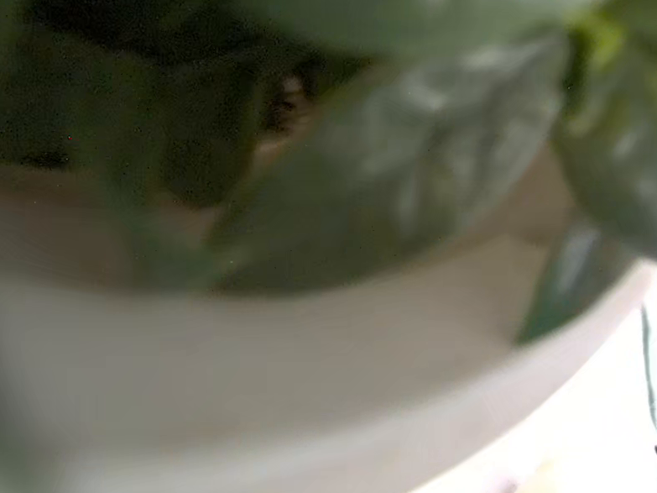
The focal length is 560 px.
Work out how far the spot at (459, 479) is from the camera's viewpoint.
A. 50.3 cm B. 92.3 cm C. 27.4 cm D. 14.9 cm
C

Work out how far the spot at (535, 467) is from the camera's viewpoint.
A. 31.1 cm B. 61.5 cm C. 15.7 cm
A

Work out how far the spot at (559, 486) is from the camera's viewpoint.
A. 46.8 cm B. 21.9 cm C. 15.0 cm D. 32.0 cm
D

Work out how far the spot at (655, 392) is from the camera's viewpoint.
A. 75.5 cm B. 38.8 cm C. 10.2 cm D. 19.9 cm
B

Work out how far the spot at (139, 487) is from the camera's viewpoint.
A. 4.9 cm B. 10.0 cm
A

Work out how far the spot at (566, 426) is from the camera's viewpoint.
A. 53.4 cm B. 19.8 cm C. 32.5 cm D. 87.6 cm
C

